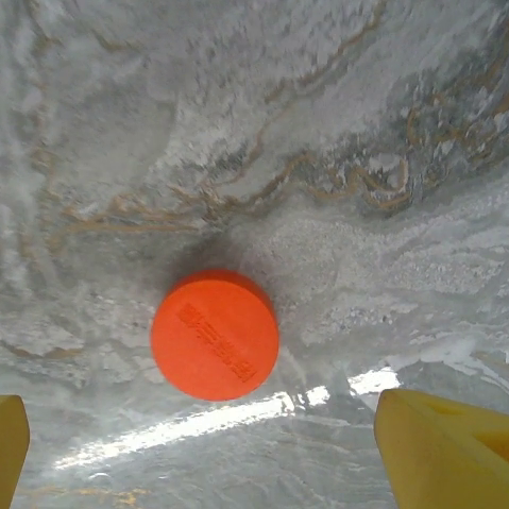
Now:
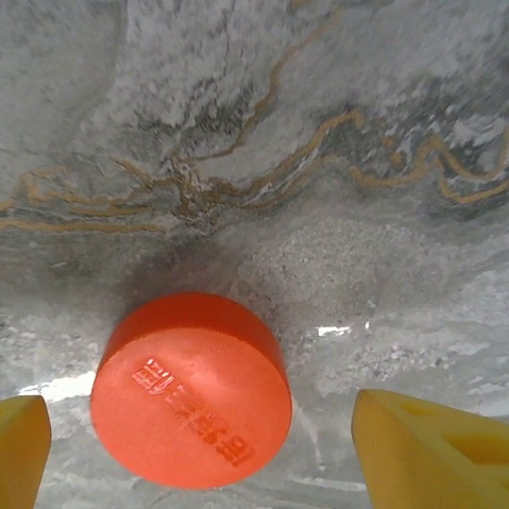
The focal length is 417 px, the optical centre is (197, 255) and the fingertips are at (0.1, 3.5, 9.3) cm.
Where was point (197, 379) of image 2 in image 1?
[218, 318]
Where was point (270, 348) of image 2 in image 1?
[264, 299]
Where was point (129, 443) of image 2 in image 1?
[174, 365]
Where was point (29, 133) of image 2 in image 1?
[119, 173]
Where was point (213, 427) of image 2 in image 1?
[228, 352]
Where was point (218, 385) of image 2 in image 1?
[232, 322]
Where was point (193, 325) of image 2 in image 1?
[215, 281]
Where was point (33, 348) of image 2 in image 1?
[112, 310]
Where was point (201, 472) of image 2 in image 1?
[221, 386]
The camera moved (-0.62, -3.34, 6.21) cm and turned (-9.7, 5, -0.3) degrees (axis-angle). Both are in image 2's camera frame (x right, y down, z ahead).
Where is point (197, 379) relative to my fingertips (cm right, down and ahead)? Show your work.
In image 1: (218, 318)
Lens distortion: small
Without the rotation = (218, 318) rotated by (9.7, -5, 0.3) degrees = (181, 247)
Disparity in y = 247 - 379 = -132 px
Pixels from centre = 247 - 255 = -8 px
Depth = (focal length × move down - pixels from centre × move ahead) / disparity = (417 × (-3.34) - (-8) × 6.21) / (-132) = (-1392.78 - (-49.68)) / (-132) = -1343.1 / (-132) = 10.2 cm
Right of the camera = (x - centre x) × depth / focal length = (197 - 197) × 10.2 / 417 = 0.0 cm
Down from the camera = (y - centre y) × depth / focal length = (379 - 255) × 10.2 / 417 = 3.0 cm
From the fingertips = (right, down, depth) - fingertips = (0.0, 3.0, 10.2) - (0.1, 3.5, 9.3) = (-0.1, -0.5, 0.9) cm
Would closing now pinch that exact spot? maybe
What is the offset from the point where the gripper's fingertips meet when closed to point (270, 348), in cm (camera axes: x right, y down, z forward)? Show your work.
In image 1: (264, 299)
Lens distortion: small
Without the rotation = (264, 299) rotated by (9.7, -5, 0.3) degrees = (227, 228)
Disparity in y = 228 - 348 = -120 px
Pixels from centre = 228 - 255 = -27 px
Depth = (focal length × move down - pixels from centre × move ahead) / disparity = (417 × (-3.34) - (-27) × 6.21) / (-120) = (-1392.78 - (-167.67)) / (-120) = -1225.11 / (-120) = 10.2 cm
Right of the camera = (x - centre x) × depth / focal length = (270 - 197) × 10.2 / 417 = 1.8 cm
Down from the camera = (y - centre y) × depth / focal length = (348 - 255) × 10.2 / 417 = 2.3 cm
From the fingertips = (right, down, depth) - fingertips = (1.8, 2.3, 10.2) - (0.1, 3.5, 9.3) = (1.7, -1.2, 0.9) cm
Would closing now pinch that exact spot? maybe
